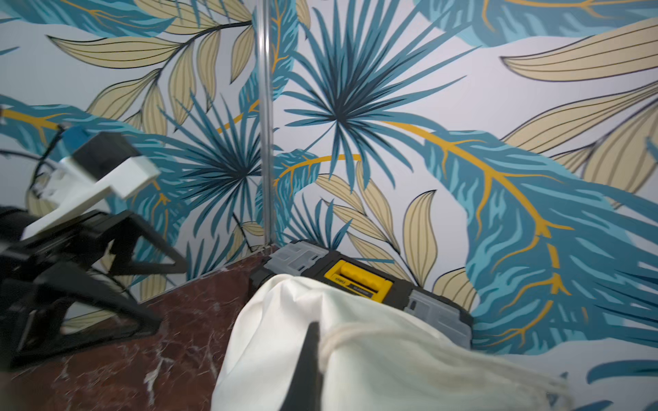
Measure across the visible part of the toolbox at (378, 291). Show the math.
Actual size ≈ 39.8 cm
Edges: (263, 262), (471, 316)
Size in the image = √((471 - 263)² + (316 - 262)²) = 215 px
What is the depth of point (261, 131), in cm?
81.9
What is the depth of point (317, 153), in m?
0.707
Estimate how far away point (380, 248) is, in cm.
61.8
